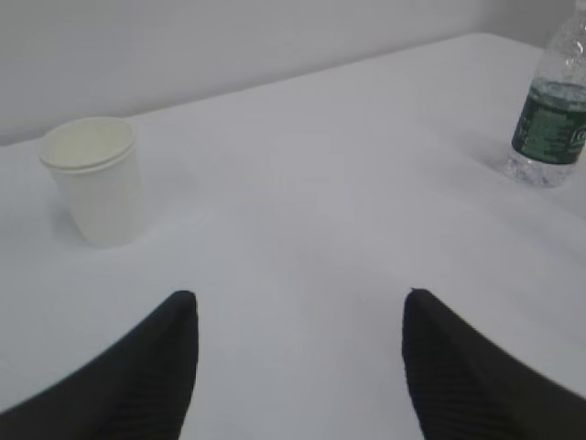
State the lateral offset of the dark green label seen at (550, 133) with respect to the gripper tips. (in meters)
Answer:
right 0.222 meters
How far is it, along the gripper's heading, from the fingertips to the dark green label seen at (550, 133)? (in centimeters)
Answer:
29.5 centimeters
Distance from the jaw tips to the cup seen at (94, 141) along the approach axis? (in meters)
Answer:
0.263 meters
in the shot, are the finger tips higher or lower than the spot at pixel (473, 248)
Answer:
lower
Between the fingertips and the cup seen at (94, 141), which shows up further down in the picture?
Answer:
the fingertips
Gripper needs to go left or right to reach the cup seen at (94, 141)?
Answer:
left
